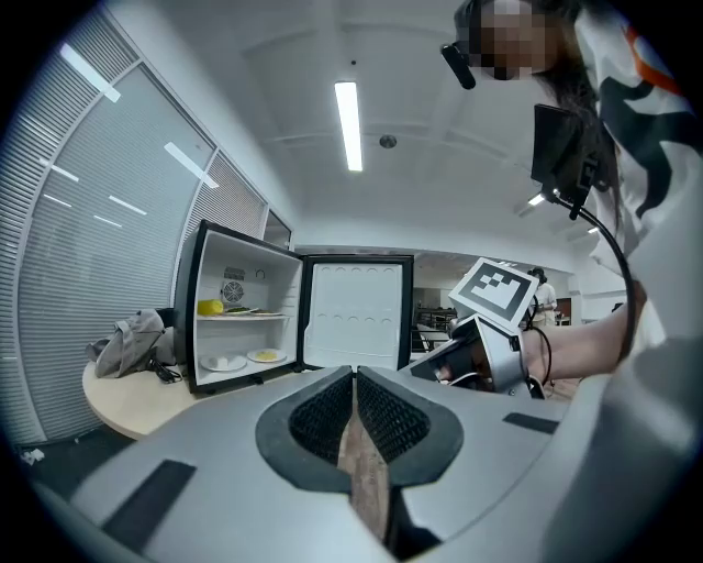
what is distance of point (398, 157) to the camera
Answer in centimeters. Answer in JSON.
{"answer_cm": 236}
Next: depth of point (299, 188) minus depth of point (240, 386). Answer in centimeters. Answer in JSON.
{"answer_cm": 256}
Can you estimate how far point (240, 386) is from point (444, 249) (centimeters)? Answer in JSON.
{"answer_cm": 326}
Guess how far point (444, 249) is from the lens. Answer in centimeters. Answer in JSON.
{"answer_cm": 278}
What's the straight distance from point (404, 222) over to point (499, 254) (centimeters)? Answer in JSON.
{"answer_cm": 204}
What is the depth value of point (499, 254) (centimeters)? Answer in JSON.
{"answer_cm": 265}
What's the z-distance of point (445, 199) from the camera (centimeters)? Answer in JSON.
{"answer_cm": 282}
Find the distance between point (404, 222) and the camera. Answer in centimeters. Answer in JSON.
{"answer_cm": 291}
